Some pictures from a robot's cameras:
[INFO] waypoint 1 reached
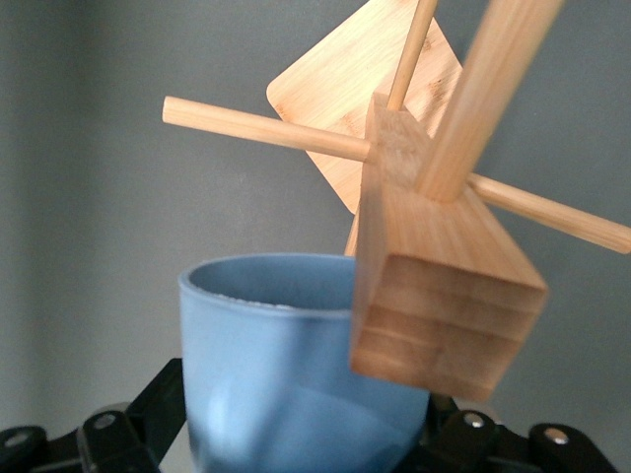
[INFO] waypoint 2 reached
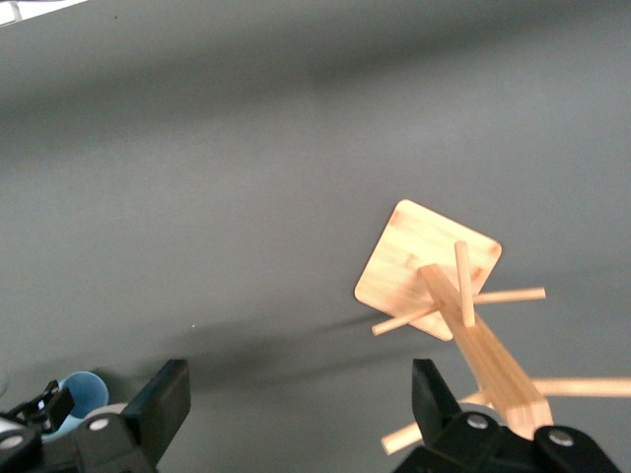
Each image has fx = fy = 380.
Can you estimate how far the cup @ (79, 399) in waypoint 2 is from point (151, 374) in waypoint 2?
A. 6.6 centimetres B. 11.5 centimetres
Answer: B.
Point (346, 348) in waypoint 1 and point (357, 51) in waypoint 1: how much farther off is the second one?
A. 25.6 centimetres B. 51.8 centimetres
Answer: A.
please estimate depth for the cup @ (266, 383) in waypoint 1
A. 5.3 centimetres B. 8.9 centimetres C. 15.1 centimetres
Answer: B.
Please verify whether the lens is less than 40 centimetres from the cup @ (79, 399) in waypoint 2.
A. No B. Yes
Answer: A.
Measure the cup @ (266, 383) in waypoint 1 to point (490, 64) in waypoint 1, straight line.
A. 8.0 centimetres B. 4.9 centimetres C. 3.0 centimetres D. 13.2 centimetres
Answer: A.
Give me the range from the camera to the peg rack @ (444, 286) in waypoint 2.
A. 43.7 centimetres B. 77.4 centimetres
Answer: A.
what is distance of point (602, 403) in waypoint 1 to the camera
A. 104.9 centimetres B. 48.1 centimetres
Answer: B.
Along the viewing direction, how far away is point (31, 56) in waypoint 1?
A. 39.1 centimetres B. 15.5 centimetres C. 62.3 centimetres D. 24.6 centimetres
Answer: A.
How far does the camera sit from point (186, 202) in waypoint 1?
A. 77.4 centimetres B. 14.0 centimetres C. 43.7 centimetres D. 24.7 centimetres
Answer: C.
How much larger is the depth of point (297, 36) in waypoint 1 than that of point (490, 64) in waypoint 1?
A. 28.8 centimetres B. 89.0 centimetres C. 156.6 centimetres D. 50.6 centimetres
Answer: A.
